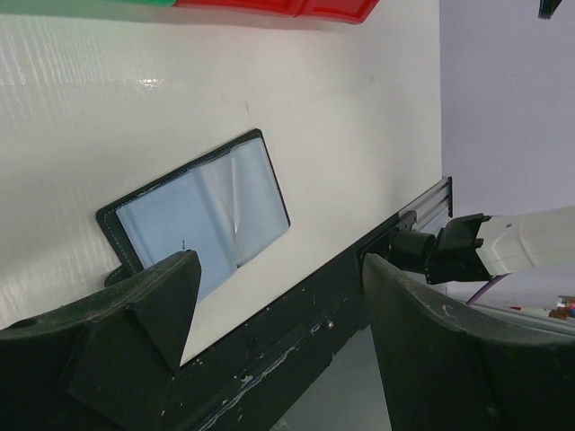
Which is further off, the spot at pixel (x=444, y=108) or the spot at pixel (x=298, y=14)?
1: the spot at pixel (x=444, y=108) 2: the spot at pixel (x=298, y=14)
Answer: 1
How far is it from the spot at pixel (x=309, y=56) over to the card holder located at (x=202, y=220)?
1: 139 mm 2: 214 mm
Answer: 2
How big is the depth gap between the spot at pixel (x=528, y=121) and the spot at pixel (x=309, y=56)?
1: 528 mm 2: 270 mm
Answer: 2
